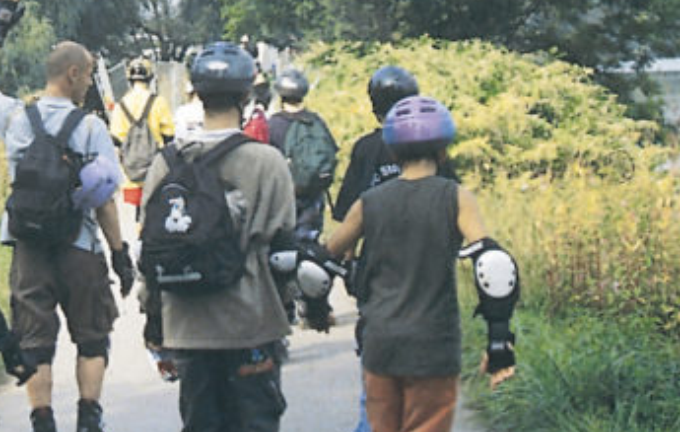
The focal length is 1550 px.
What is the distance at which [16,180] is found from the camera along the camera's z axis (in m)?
7.41

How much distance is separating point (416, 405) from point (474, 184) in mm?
10650

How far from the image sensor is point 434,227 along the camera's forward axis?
18.0 ft

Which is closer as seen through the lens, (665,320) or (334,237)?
(334,237)

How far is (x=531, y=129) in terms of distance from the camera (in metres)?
17.4

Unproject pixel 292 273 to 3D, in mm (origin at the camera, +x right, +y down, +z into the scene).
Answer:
(-179, 216, 5862)

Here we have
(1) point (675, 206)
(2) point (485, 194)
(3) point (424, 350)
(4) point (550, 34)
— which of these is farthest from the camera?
(4) point (550, 34)

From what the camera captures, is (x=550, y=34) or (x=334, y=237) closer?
(x=334, y=237)

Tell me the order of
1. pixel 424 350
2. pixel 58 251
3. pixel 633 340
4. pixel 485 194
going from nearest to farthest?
pixel 424 350
pixel 58 251
pixel 633 340
pixel 485 194

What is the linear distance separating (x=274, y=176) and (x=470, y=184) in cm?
992

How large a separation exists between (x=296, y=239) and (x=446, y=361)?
918 millimetres

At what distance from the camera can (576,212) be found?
37.8 ft

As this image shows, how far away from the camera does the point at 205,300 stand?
595cm

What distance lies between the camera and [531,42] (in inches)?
1377

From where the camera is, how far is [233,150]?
6.01m

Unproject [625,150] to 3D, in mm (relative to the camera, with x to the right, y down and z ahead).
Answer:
(2927, -667, 16384)

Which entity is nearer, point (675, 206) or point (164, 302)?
point (164, 302)

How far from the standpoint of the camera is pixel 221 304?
5.93m

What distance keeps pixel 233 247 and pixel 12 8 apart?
1987 millimetres

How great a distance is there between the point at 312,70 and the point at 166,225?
961 inches

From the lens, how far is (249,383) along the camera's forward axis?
5975mm

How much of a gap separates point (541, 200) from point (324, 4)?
25439 millimetres

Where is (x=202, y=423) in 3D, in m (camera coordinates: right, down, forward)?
(-0.54, 0.81, 6.03)
